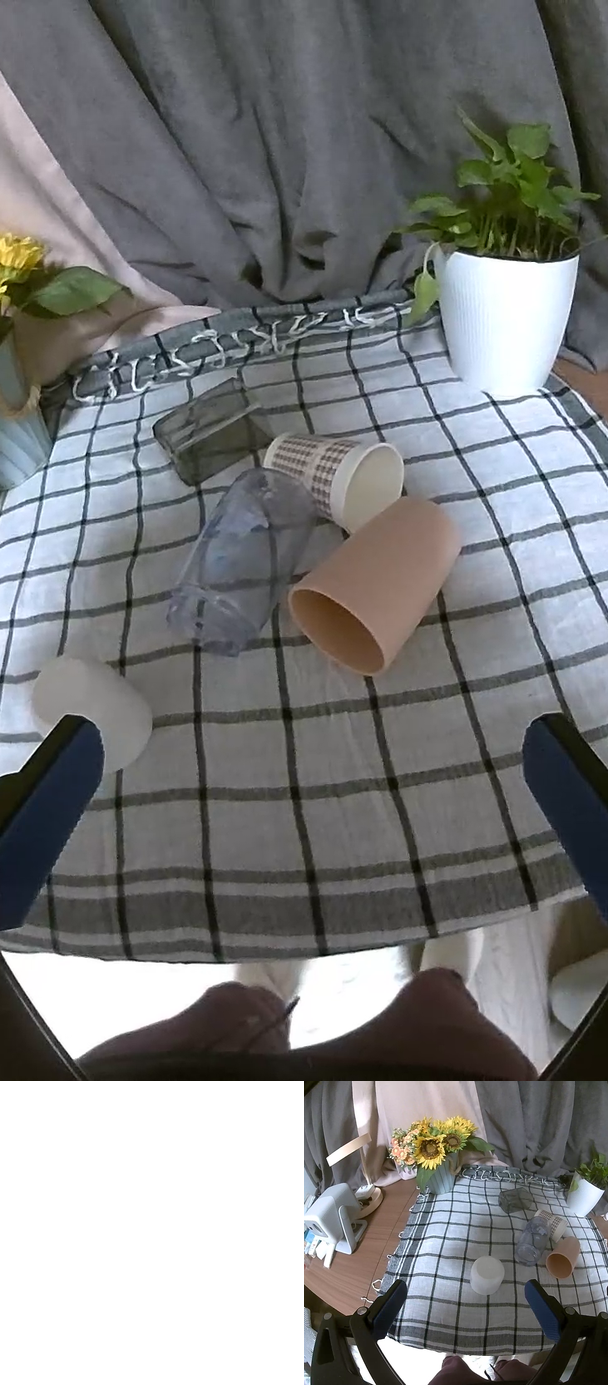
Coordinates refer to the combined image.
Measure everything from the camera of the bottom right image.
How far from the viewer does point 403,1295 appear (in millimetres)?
97

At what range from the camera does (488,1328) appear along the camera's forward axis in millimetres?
228

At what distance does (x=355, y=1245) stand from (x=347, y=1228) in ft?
0.23

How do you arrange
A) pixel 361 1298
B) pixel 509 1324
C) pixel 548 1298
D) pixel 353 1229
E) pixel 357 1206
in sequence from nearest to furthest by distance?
pixel 548 1298 → pixel 509 1324 → pixel 361 1298 → pixel 357 1206 → pixel 353 1229

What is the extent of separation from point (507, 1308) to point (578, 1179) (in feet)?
1.57

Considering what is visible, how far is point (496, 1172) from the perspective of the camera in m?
0.54

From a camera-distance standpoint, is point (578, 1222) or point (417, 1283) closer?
point (417, 1283)

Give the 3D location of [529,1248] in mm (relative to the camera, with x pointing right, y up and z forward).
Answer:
(154, -31, 274)

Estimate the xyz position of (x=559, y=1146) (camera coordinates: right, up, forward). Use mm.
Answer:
(370, 328, 353)

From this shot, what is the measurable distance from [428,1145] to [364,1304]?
425mm

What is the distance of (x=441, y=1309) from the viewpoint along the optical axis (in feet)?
0.86

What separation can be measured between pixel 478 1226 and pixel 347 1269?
416 mm

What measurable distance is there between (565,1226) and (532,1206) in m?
0.15

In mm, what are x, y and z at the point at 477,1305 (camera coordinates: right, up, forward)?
(42, -147, 261)

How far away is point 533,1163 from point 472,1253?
472mm

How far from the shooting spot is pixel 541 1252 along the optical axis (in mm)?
274

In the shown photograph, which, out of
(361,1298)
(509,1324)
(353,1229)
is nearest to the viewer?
(509,1324)

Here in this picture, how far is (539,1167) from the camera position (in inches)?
19.49

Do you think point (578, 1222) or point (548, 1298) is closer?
point (548, 1298)

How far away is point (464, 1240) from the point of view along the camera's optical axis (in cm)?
36.8

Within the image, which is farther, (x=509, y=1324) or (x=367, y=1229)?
(x=367, y=1229)

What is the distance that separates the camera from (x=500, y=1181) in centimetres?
53.6

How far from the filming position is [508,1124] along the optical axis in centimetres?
37.4
